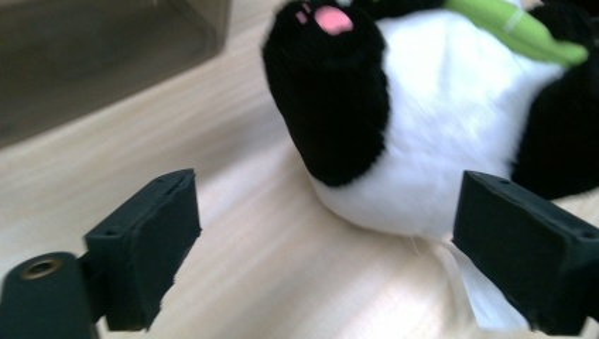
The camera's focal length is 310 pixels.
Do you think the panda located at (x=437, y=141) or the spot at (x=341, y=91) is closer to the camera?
The spot at (x=341, y=91) is closer to the camera.
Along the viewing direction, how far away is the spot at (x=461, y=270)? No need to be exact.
Maybe 8 inches.
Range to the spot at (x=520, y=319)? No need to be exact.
7 inches or so.
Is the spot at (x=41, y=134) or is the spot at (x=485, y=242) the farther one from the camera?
The spot at (x=41, y=134) is further.
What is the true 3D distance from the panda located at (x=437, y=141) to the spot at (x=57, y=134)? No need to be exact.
It comes to 9 inches.
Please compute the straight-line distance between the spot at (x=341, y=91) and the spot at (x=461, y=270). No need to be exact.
Just about 6 inches.
